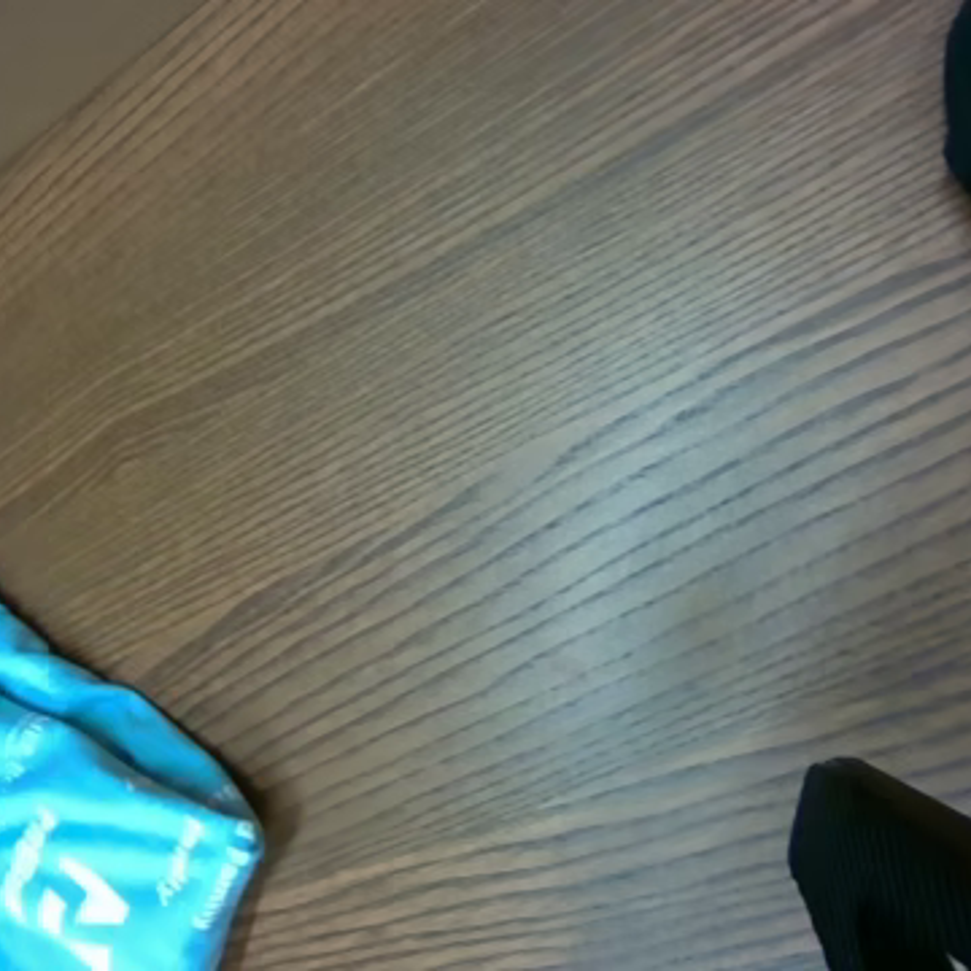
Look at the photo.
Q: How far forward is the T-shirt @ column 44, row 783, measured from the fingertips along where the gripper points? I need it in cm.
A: 21.7 centimetres.
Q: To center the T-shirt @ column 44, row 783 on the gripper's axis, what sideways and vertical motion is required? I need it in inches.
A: Left 5.9 inches / down 8.0 inches.
